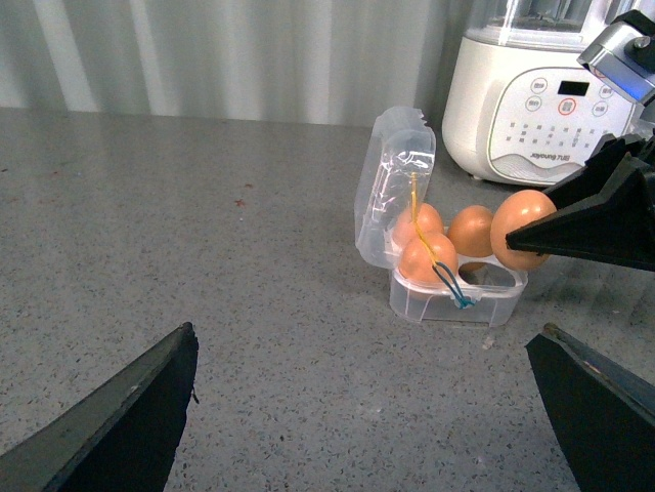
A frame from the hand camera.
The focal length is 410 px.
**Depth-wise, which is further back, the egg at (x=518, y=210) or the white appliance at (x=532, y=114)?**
Comparing how far the egg at (x=518, y=210) and the white appliance at (x=532, y=114) are from the camera, the farther is the white appliance.

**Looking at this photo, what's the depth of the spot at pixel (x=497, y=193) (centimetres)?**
In camera coordinates, the spot at pixel (x=497, y=193) has a depth of 53.0 cm.

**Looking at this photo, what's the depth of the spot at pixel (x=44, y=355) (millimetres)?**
The depth of the spot at pixel (x=44, y=355) is 264 mm.

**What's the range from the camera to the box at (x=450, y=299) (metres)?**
The distance from the camera to the box at (x=450, y=299) is 0.295 m.

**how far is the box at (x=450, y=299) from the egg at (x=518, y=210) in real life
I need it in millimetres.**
Going straight from the egg at (x=518, y=210) to the box at (x=450, y=299) covers 77 mm.

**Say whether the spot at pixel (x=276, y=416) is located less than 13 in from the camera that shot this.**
Yes.

